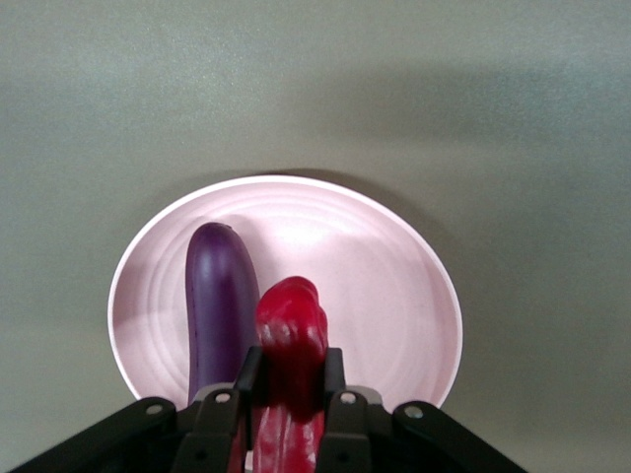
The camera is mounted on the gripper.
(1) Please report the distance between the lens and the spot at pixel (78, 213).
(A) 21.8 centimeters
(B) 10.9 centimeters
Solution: A
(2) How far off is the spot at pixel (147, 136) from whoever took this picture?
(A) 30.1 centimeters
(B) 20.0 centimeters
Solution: B
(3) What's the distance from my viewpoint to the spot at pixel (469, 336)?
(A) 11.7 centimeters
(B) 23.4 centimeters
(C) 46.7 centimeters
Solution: B
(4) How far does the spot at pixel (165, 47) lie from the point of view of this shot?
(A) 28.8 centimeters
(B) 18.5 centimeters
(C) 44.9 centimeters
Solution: B
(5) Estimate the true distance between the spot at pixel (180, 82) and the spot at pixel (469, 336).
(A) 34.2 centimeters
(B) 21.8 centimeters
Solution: B
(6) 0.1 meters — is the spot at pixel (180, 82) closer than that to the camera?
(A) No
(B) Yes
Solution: A
